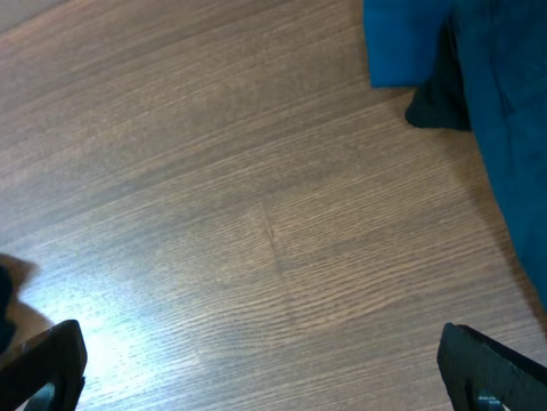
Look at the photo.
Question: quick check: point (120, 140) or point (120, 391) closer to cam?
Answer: Point (120, 391).

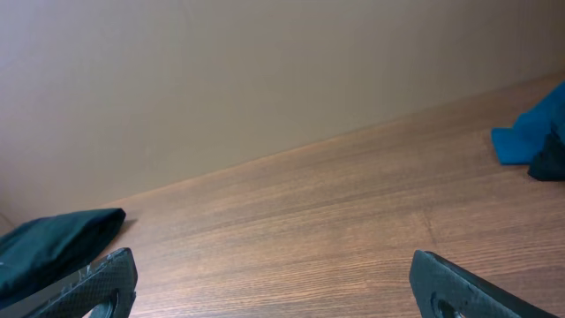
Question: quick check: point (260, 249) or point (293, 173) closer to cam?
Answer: Point (260, 249).

